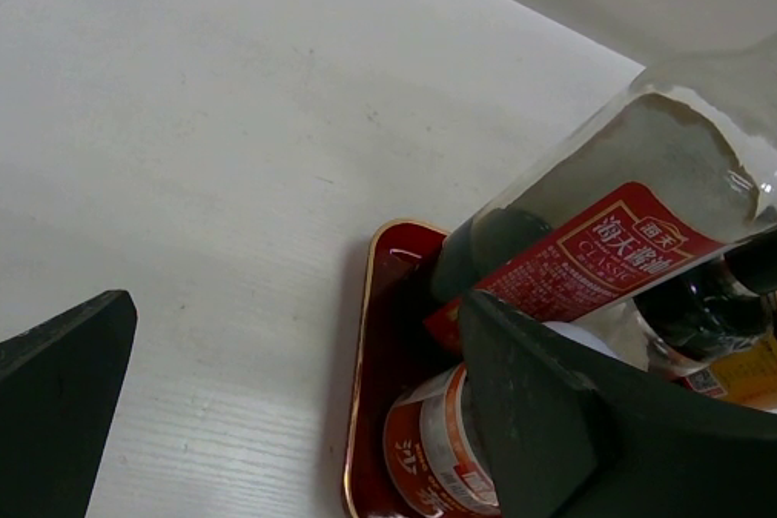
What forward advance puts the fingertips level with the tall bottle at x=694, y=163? 4.7 centimeters.
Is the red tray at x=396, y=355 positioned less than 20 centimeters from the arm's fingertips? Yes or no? Yes.
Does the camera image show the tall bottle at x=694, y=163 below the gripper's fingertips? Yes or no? No.
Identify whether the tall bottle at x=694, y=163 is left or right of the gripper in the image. Right.
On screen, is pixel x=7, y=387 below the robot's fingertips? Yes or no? Yes.
